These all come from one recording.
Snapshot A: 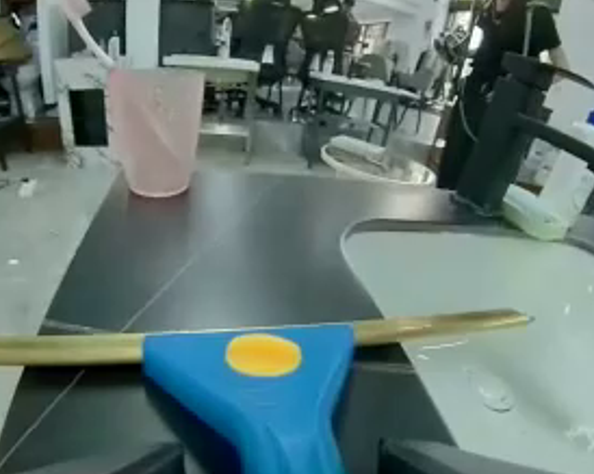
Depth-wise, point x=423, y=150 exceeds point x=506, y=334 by 3.525 m.
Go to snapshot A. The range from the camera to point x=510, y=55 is 0.317 m.
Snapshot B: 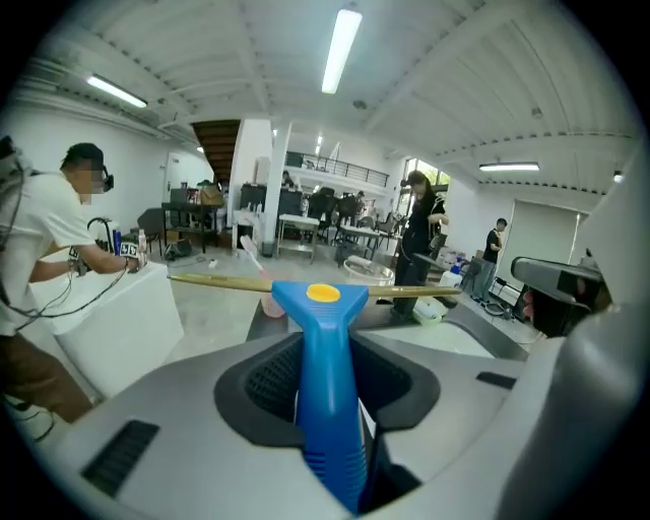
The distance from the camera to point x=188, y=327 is 1.098 m.
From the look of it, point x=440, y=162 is 3.154 m from the camera.
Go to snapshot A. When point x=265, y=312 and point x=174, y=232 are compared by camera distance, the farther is point x=174, y=232.
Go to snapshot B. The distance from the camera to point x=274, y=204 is 3.022 m.
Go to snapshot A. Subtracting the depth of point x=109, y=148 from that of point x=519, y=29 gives -1.262 m.
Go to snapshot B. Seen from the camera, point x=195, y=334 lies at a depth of 1.060 m.
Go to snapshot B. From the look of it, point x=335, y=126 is 2.709 m from the camera.
